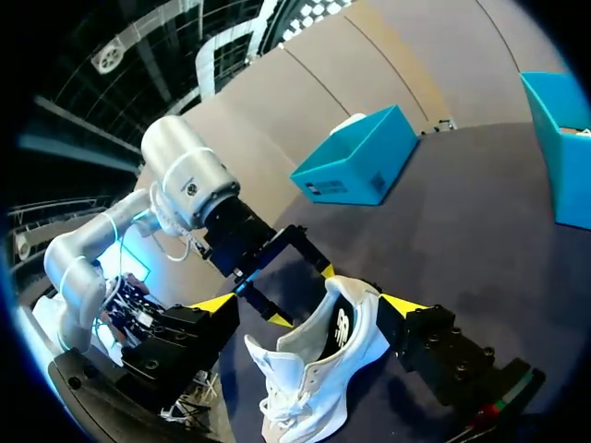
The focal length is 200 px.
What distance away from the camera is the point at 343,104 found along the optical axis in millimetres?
1736

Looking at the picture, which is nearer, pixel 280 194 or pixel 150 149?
pixel 150 149

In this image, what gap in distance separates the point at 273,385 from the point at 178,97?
21.805ft

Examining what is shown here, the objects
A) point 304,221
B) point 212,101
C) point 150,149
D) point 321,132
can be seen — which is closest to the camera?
point 150,149

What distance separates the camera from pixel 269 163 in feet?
5.719

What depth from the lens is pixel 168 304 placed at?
1.480 metres

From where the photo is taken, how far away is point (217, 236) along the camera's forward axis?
0.733 ft

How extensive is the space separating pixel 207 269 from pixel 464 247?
2.069 metres

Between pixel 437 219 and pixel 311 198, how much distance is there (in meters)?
0.507

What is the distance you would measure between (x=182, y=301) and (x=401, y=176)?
2121 mm

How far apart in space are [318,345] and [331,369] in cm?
8.6

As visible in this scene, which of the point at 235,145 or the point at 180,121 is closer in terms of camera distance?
the point at 180,121

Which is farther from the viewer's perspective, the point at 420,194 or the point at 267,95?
the point at 267,95

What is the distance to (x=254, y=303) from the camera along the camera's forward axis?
0.840 ft

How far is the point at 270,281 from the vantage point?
1.894 feet

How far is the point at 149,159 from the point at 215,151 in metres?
1.471

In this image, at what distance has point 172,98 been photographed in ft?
12.216

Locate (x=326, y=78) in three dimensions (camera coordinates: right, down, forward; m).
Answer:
(0.182, -1.528, 1.572)

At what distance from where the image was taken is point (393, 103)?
1694 mm

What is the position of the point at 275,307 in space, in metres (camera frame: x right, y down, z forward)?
(-0.049, 0.120, 0.268)

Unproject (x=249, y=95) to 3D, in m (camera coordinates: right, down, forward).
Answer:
(-0.568, -1.269, 1.500)

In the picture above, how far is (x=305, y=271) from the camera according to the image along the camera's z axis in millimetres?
488

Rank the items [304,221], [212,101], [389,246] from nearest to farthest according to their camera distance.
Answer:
[389,246]
[304,221]
[212,101]
